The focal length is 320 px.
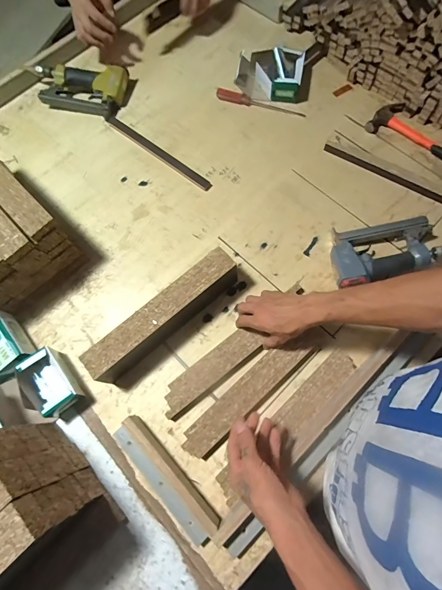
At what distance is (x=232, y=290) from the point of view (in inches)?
25.58

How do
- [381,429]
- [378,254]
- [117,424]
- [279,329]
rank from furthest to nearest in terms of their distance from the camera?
[378,254] > [117,424] > [279,329] > [381,429]

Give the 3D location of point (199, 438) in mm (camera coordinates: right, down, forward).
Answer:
(-36, 243, 547)

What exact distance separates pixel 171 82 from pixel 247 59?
0.671 feet

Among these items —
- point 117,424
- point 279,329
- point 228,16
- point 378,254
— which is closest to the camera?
point 279,329

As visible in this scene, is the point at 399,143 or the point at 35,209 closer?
the point at 35,209

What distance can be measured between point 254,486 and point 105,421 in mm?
313

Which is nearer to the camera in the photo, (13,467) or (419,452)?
(419,452)

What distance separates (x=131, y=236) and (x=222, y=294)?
0.238m

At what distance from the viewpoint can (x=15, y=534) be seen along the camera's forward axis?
1.171 feet

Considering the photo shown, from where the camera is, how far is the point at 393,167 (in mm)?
711

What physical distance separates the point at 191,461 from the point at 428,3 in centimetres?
96.6

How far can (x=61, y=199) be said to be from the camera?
0.732m

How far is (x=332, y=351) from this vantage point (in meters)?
0.594

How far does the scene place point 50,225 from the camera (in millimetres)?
561

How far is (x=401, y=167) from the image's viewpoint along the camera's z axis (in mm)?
715

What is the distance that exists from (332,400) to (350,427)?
0.562 feet

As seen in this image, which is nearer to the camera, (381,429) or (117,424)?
(381,429)

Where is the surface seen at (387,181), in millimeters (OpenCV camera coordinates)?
(370, -250, 713)

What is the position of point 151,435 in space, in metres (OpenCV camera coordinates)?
(-0.122, 0.248, 0.567)

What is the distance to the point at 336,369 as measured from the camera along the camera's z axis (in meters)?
0.573

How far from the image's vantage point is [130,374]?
0.603m

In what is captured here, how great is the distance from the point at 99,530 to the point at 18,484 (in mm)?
193
